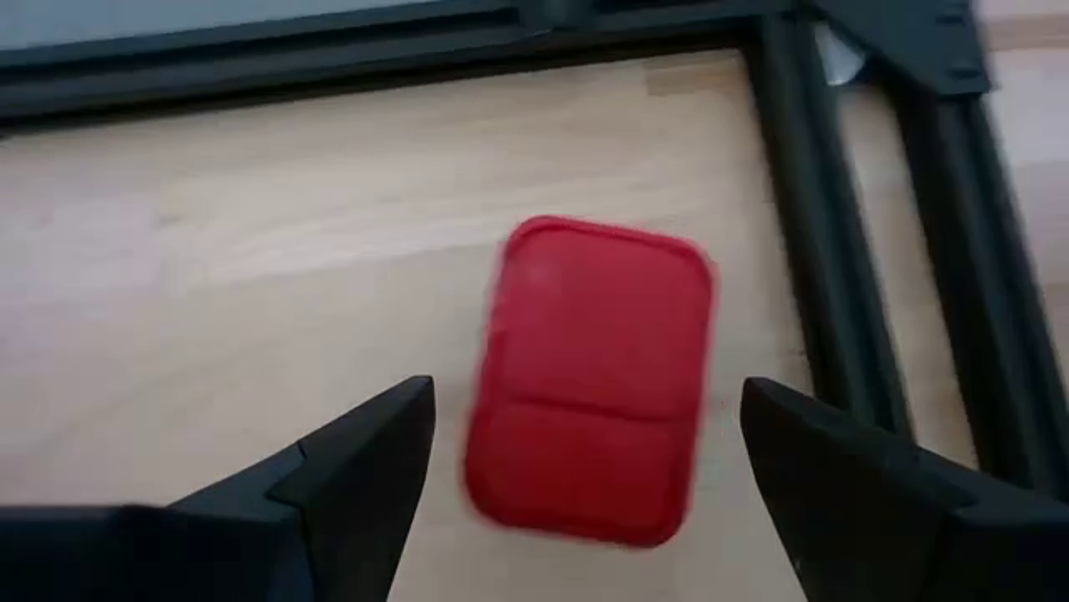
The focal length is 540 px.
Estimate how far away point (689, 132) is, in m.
0.204
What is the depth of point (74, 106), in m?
0.185
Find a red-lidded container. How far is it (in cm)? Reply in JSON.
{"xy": [592, 378], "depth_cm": 11.2}
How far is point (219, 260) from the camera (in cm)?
19.2
